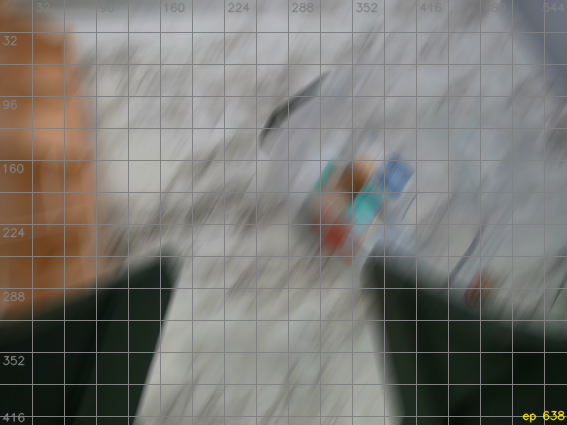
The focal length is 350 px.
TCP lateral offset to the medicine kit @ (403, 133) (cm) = right: 17.9
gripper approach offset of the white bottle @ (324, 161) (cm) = 22.7
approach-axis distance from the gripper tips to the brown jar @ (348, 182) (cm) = 20.8
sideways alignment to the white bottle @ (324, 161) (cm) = right: 5.3
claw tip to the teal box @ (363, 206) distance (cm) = 26.7
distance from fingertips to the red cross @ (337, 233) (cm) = 20.9
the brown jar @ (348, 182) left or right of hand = right
